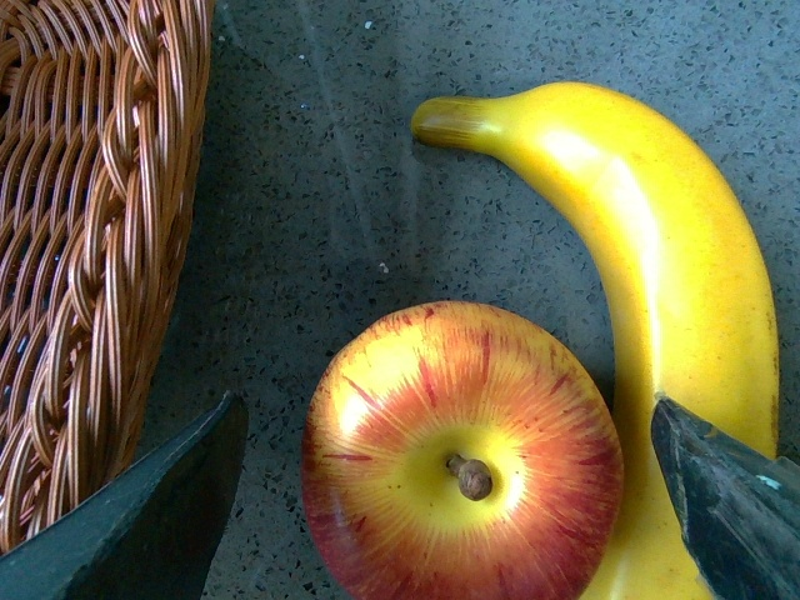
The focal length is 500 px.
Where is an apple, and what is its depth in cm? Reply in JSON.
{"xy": [463, 455], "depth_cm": 9.9}
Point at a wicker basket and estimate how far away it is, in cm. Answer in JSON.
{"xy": [104, 80], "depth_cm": 16.3}
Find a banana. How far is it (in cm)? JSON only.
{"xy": [659, 219], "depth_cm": 12.7}
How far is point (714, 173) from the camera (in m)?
0.13
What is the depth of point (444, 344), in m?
0.10
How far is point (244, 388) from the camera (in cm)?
16.2
